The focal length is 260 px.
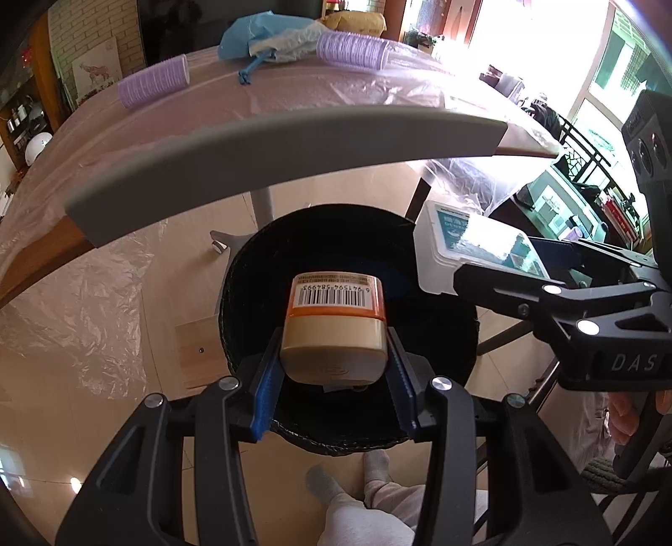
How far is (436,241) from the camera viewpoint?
0.114m

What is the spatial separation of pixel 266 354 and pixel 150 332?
3.263 ft

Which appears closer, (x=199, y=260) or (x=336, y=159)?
(x=336, y=159)

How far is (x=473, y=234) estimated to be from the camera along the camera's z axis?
0.122m

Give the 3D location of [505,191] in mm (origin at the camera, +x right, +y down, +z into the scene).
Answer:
(320, -156, 389)

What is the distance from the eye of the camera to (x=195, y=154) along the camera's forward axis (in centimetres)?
9.3

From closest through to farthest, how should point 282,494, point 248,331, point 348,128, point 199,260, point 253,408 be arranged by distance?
point 253,408 < point 348,128 < point 248,331 < point 282,494 < point 199,260

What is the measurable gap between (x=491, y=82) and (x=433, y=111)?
3758 millimetres

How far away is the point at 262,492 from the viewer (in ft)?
1.922

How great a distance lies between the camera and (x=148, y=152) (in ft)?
0.273

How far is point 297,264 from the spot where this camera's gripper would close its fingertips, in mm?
158

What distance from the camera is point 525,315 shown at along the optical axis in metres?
0.076

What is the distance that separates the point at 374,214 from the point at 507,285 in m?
0.194

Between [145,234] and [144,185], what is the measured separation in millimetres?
483

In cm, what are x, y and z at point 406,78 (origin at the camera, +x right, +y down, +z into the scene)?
(7.6, -20.7, 20.7)

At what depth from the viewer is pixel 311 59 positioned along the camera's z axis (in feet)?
0.706

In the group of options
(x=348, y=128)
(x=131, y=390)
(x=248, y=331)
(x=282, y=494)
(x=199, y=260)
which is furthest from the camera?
(x=199, y=260)

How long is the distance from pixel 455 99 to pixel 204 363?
0.520 m

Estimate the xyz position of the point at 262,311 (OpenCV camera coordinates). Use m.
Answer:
(-0.072, 0.036, 0.251)

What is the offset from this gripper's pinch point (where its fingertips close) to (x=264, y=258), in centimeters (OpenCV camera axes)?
(-6.7, -5.1, 11.5)

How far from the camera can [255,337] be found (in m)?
0.237

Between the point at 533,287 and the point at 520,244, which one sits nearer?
the point at 533,287

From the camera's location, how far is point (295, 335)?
0.307ft

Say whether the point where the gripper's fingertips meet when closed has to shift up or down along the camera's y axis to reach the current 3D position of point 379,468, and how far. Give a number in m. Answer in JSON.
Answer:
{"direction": "down", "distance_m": 0.553}

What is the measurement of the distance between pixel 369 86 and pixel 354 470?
0.921m

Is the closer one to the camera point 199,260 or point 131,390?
point 131,390

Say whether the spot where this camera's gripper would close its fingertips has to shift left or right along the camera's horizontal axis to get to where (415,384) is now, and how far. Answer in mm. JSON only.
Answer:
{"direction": "right", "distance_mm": 27}
